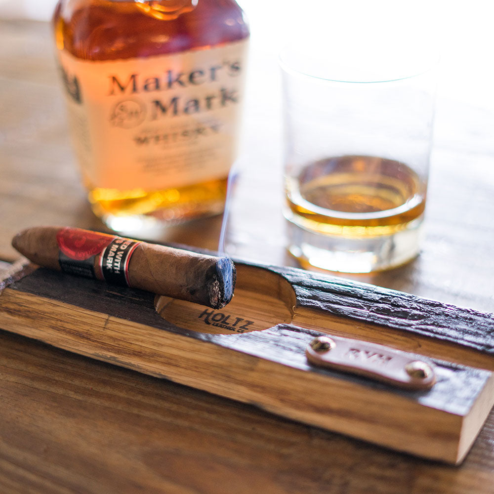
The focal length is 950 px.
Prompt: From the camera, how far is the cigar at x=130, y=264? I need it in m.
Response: I'd say 0.46 m.

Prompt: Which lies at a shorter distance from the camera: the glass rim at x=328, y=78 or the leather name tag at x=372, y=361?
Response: It looks like the leather name tag is nearer.

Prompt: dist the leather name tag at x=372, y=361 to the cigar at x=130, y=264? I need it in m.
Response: I'd say 0.13 m.

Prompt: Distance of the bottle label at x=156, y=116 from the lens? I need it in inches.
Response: That's 21 in.

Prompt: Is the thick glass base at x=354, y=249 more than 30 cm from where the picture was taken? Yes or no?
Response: yes

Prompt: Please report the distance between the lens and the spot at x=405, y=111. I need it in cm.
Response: The camera is 50 cm from the spot at x=405, y=111.

